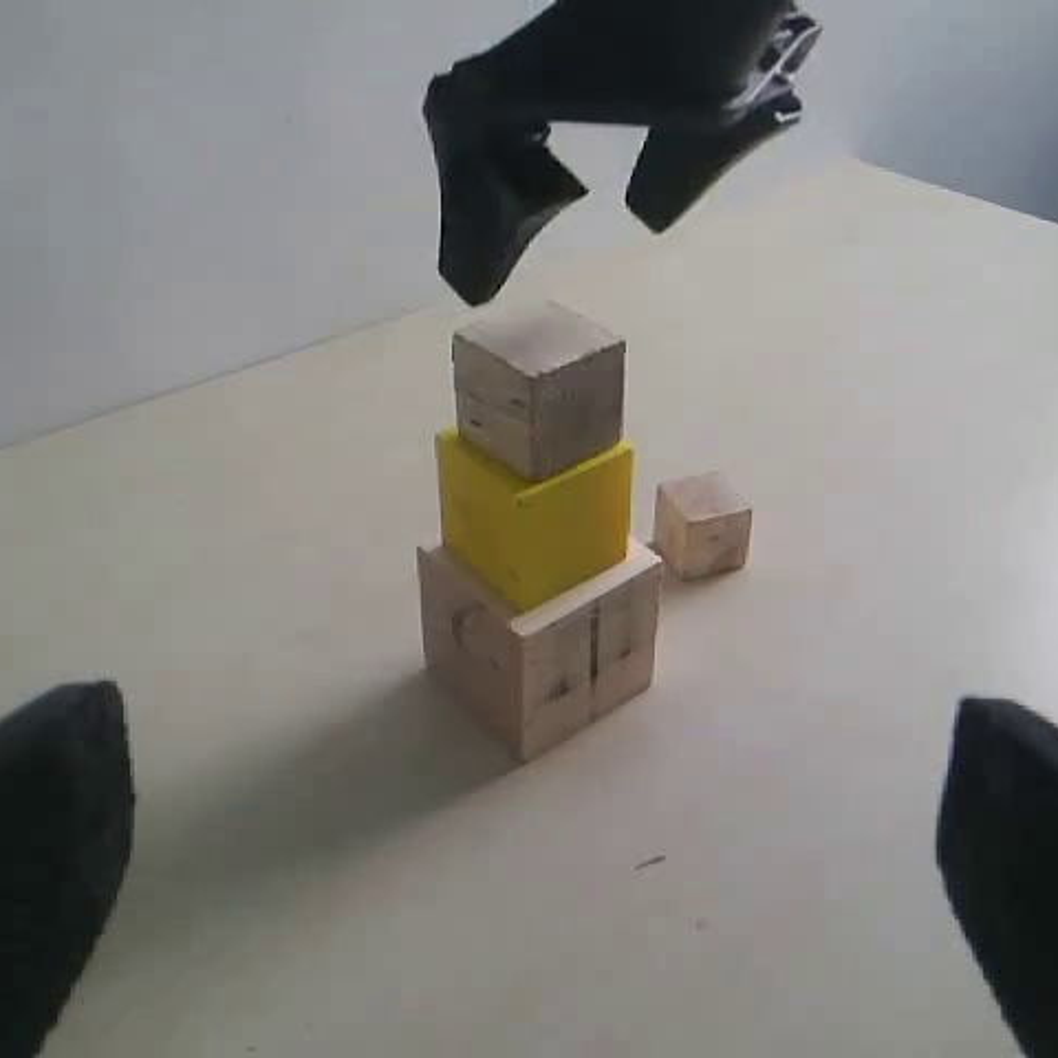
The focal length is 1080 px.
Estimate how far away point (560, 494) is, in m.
0.430
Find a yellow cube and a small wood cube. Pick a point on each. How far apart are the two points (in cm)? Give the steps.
Yellow cube: at (534, 538), depth ≈ 43.3 cm
Small wood cube: at (538, 373), depth ≈ 40.2 cm
Difference across the image ≈ 6.3 cm
Depth difference = 43.3 - 40.2 = 3.1 cm
Straight-line distance = √(difference across the image² + depth difference²) = √(6.3² + 3.1²) = 7.0 cm
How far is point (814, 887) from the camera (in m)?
0.433
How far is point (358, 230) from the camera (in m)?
0.784
